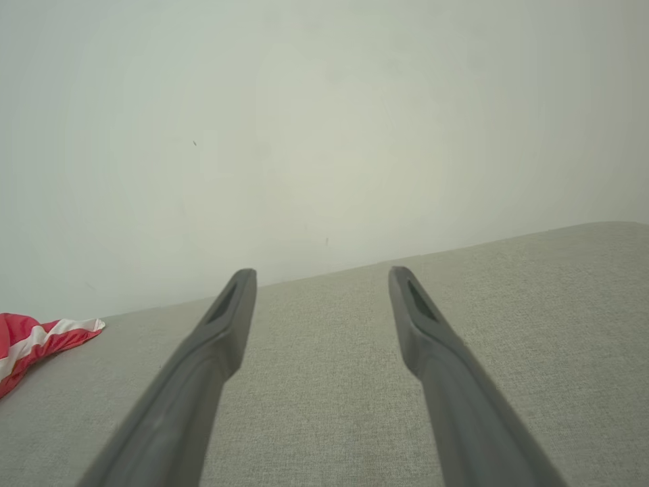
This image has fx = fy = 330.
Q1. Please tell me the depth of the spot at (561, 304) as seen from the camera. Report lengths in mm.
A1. about 312 millimeters

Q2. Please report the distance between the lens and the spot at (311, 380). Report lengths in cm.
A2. about 30.3 centimeters

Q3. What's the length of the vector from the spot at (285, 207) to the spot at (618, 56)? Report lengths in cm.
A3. about 60.5 centimeters

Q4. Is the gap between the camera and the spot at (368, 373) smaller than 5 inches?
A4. no

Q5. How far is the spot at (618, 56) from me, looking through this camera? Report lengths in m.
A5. about 0.504 meters

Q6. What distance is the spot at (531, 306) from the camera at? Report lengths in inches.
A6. about 12.6 inches

